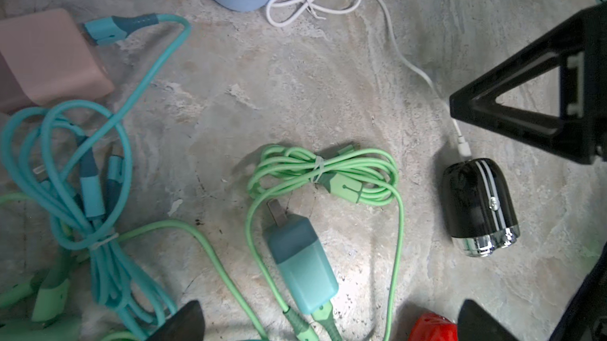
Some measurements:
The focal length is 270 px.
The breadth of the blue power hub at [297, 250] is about 0.026 m.
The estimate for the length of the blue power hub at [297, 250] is 0.048 m.
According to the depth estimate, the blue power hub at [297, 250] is 0.147 m from the camera.
